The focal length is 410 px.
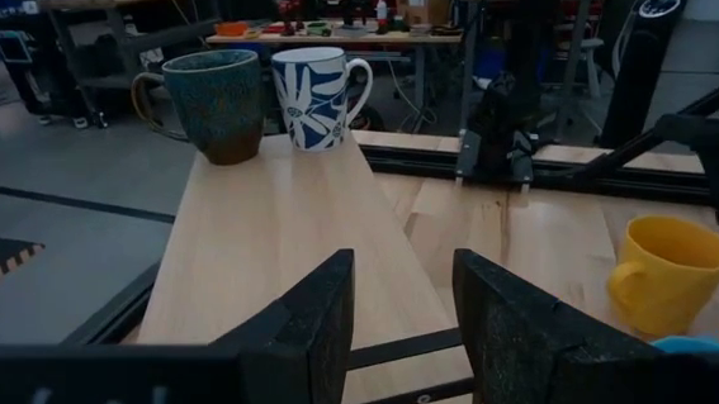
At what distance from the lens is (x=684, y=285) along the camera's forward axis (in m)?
0.362

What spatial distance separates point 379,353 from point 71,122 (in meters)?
4.460

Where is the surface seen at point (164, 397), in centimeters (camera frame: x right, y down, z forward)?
(-1.7, 1.7, 3.5)

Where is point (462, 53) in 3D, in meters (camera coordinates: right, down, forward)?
(0.776, -1.120, 3.063)

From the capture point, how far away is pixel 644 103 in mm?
1559

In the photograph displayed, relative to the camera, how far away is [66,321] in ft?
5.528

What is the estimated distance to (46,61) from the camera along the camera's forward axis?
10.940ft

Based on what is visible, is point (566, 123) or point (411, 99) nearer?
point (566, 123)

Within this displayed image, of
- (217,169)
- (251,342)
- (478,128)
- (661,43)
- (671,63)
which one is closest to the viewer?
(251,342)

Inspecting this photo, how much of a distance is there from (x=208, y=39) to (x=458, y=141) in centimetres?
289.8

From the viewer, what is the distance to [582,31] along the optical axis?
7.937 feet

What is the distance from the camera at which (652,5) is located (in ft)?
4.913

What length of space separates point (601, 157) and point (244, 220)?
556 millimetres

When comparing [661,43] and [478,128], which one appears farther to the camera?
[661,43]

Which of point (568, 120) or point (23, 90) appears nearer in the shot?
point (568, 120)

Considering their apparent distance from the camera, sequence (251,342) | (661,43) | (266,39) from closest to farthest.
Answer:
(251,342) < (661,43) < (266,39)

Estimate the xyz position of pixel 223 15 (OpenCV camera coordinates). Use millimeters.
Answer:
(-1214, -1671, 3691)

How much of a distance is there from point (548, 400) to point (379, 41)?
2928mm

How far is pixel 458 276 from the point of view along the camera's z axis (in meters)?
0.100

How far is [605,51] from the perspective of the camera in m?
2.559

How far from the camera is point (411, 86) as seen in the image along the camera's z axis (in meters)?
3.476

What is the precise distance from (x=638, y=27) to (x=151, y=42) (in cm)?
348.3

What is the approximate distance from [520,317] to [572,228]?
1.874 feet
